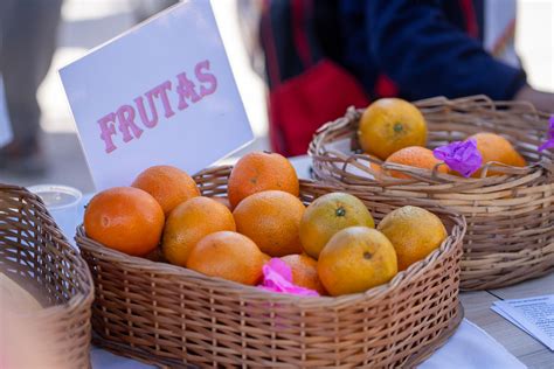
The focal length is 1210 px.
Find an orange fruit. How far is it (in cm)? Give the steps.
Pixel: (357, 260)
Endpoints: (319, 274), (393, 246)
Size in the image = sqrt((393 - 319)^2 + (274 - 246)^2) = 79 px
Physical size ≈ 7.1 cm
Distance from the camera = focal length * physical size / size in the image = 1210 * 7.1 / 79 = 108.7 cm
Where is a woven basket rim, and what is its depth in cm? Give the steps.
Pixel: (272, 296)
Endpoints: (80, 246), (462, 236)
Size in the image = sqrt((462 - 80)^2 + (246 - 236)^2) = 382 px
Physical size ≈ 35.0 cm
Distance from the camera = focal length * physical size / size in the image = 1210 * 35.0 / 382 = 110.9 cm
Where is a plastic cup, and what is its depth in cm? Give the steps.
Pixel: (61, 206)
Endpoints: (47, 185), (73, 242)
Size in the image = sqrt((73 - 47)^2 + (242 - 185)^2) = 63 px
Physical size ≈ 7.7 cm
Distance from the camera = focal length * physical size / size in the image = 1210 * 7.7 / 63 = 147.9 cm
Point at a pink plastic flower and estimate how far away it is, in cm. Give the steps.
Pixel: (282, 279)
Endpoints: (263, 267), (316, 296)
Size in the image = sqrt((316 - 263)^2 + (296 - 267)^2) = 60 px
Physical size ≈ 5.4 cm
Distance from the camera = focal length * physical size / size in the image = 1210 * 5.4 / 60 = 108.9 cm
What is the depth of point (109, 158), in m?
1.332
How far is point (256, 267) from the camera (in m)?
1.119
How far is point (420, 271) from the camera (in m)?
1.107
